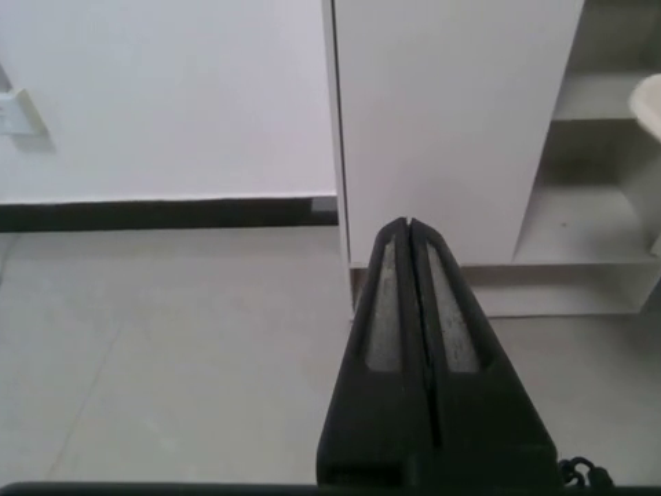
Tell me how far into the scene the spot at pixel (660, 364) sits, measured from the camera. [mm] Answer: Approx. 636 mm
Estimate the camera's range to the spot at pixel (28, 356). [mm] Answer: Approx. 735 mm
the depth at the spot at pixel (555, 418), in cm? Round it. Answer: Approx. 59 cm
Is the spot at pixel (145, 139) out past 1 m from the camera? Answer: Nope
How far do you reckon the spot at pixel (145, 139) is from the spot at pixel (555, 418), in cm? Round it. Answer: Approx. 78 cm
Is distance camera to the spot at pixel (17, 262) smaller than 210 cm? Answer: Yep
